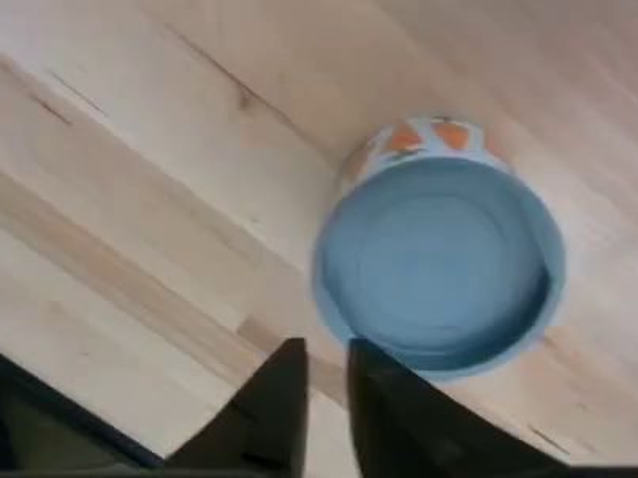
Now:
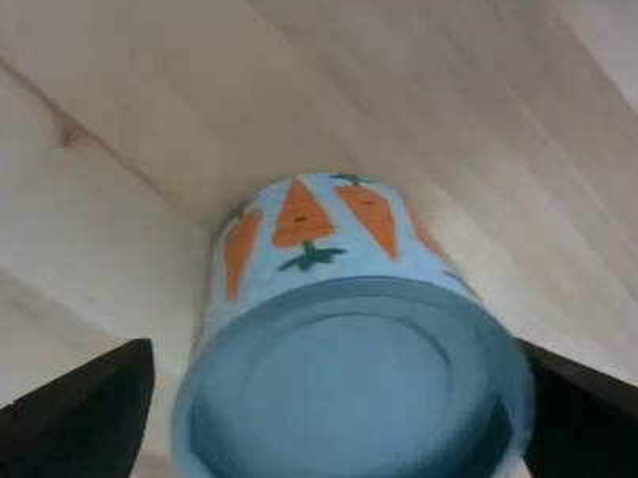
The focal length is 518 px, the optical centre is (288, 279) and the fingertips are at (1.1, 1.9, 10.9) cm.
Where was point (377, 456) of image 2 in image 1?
[455, 309]
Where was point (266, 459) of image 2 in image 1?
[373, 308]
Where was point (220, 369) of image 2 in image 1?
[340, 233]
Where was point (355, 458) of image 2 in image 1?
[439, 310]
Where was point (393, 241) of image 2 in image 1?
[462, 145]
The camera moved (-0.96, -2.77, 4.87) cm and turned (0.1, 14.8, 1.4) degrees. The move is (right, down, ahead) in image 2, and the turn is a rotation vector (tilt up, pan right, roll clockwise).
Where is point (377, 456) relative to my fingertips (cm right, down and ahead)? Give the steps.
Match in image 1: (455, 309)
Lens distortion: small
Corrected for the turn = (455, 309) rotated by (-0.1, -14.8, -1.4) degrees = (316, 306)
Parallax in y = 306 - 456 = -150 px
Pixels from centre = 306 - 279 = 27 px
Depth = (focal length * move down - pixels from centre * move ahead) / parallax = (518 * (-2.77) - 27 * 4.87) / (-150) = (-1434.86 - 131.49) / (-150) = -1566.35 / (-150) = 10.4 cm
Right of the camera = (x - centre x) * depth / focal length = (377 - 288) * 10.4 / 518 = 1.8 cm
Down from the camera = (y - centre y) * depth / focal length = (456 - 279) * 10.4 / 518 = 3.6 cm
From the fingertips = (right, down, depth) - fingertips = (1.8, 3.6, 10.4) - (1.1, 1.9, 10.9) = (0.7, 1.7, -0.5) cm
If I closed now, would that point be between the fingertips? maybe
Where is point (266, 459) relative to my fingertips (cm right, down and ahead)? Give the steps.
Match in image 1: (373, 308)
Lens distortion: small
Corrected for the turn = (373, 308) rotated by (-0.1, -14.8, -1.4) degrees = (239, 308)
Parallax in y = 308 - 459 = -151 px
Pixels from centre = 308 - 279 = 29 px
Depth = (focal length * move down - pixels from centre * move ahead) / parallax = (518 * (-2.77) - 29 * 4.87) / (-151) = (-1434.86 - 141.23) / (-151) = -1576.09 / (-151) = 10.4 cm
Right of the camera = (x - centre x) * depth / focal length = (266 - 288) * 10.4 / 518 = -0.4 cm
Down from the camera = (y - centre y) * depth / focal length = (459 - 279) * 10.4 / 518 = 3.6 cm
From the fingertips = (right, down, depth) - fingertips = (-0.4, 3.6, 10.4) - (1.1, 1.9, 10.9) = (-1.5, 1.7, -0.5) cm
If I closed now, would that point be between the fingertips? maybe
